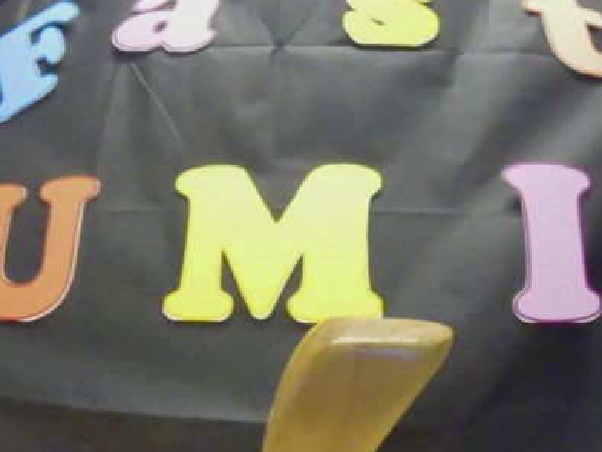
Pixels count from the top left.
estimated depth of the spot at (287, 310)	750 mm
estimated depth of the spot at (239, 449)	675 mm
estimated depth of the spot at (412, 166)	811 mm
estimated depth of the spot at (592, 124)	784 mm
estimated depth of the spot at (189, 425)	688 mm
